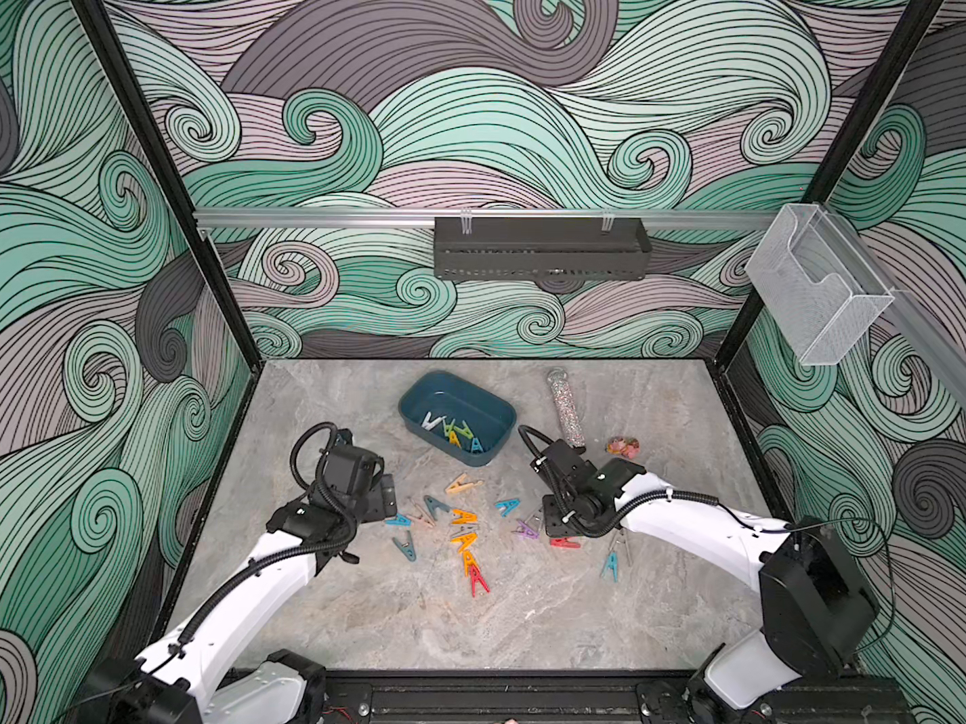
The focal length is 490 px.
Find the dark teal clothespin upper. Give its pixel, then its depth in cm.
(432, 504), 96.8 cm
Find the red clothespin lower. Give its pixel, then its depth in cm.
(476, 576), 87.9 cm
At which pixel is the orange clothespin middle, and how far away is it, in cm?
(464, 541), 92.4 cm
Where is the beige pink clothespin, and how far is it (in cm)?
(424, 518), 94.7 cm
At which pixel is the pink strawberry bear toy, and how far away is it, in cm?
(629, 446), 102.5 cm
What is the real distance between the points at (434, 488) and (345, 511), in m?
0.39
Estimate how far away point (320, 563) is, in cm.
57.7
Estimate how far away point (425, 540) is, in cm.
93.2
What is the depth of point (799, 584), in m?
0.43
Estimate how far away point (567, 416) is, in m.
1.07
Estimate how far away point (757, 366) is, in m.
1.14
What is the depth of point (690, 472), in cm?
103.0
